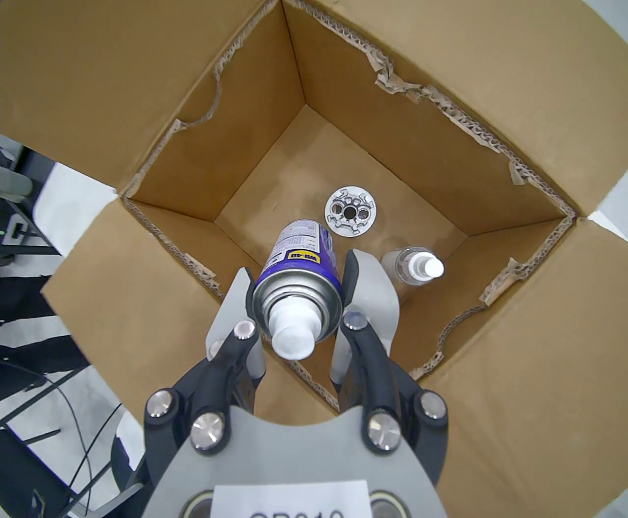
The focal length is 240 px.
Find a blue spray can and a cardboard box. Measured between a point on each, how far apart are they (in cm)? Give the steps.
Blue spray can: at (304, 267), depth: about 10.3 cm
Cardboard box: at (481, 121), depth: about 16.4 cm
Difference in the image plane: about 17.1 cm
Depth difference = 16.4 - 10.3 = 6.1 cm
Total distance = sqrt(difference in the image plane^2 + depth difference^2) = sqrt(17.1^2 + 6.1^2) = 18.2 cm
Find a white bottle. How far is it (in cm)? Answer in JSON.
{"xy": [413, 265], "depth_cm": 20.2}
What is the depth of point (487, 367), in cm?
16.2
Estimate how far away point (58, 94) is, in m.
0.146
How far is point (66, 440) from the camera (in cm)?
115.6
